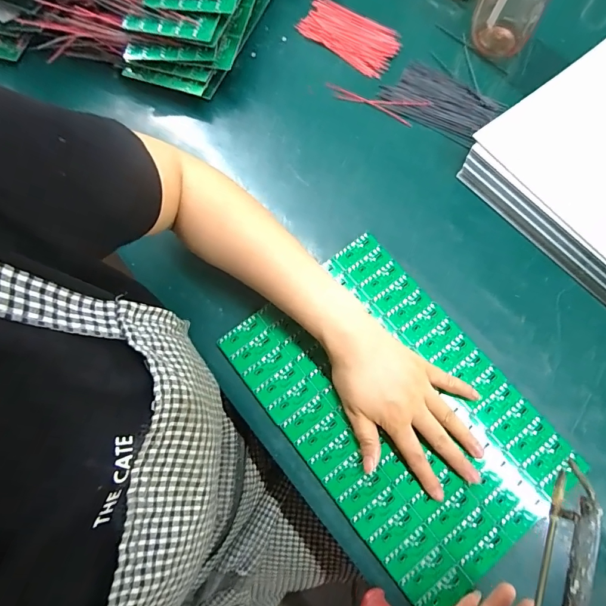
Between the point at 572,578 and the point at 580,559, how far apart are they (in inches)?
0.46

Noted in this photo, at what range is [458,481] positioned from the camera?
0.318 meters

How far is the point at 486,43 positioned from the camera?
48.2 centimetres

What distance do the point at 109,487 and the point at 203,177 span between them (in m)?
0.246

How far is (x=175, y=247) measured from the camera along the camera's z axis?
41.5cm

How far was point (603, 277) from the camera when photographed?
35.7 centimetres

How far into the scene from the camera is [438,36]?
493 mm

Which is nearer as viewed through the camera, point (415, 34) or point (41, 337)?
point (41, 337)

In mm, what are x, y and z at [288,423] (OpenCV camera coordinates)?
(-13, 111, 345)

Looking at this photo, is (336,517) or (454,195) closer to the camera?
(336,517)

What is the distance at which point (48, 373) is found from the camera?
20.1 centimetres

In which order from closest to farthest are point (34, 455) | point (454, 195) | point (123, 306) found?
1. point (34, 455)
2. point (123, 306)
3. point (454, 195)

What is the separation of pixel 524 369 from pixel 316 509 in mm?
234

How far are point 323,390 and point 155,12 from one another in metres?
0.440

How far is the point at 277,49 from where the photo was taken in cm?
49.4

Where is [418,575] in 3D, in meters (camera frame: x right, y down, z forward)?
(0.095, 0.225, 0.297)

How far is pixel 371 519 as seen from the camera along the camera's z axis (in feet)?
1.031

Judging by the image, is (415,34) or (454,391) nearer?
(454,391)

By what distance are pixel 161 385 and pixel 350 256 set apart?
23.4 cm

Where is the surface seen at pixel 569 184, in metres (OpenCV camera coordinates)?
(0.363, -0.161, 0.518)

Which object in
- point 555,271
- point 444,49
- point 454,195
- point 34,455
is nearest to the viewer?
point 34,455

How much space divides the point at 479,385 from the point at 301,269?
196 millimetres

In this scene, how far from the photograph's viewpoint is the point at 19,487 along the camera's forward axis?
0.612ft
